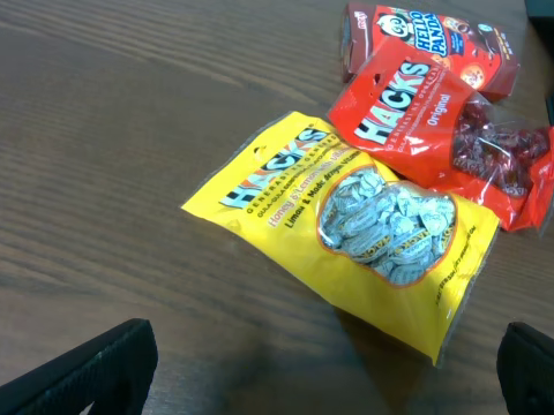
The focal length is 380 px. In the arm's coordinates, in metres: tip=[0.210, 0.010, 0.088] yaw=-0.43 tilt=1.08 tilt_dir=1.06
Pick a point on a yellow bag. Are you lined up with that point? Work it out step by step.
Yellow bag: at (382, 242)
Spot straight below the gripper: (287, 400)
Gap right in the picture: about 0.040 m
Gap up in the picture: about 0.068 m
Picture right, in the arm's axes = (cos(yaw), sin(yaw)) = (cos(-0.43), sin(-0.43)) = (0.909, -0.417)
Picture up, in the arm's axes = (-sin(yaw), cos(yaw)) = (0.417, 0.909)
Move = gap right * picture right + gap up * picture up = 0.040 * (0.909, -0.417) + 0.068 * (0.417, 0.909) = (0.065, 0.045) m
Target = tip + move = (0.210, 0.010) + (0.065, 0.045) = (0.275, 0.055) m
Length of the move = sqrt(0.065^2 + 0.045^2) = 0.079 m
Lined up (within 0.02 m)? 0.079 >= 0.02, so no
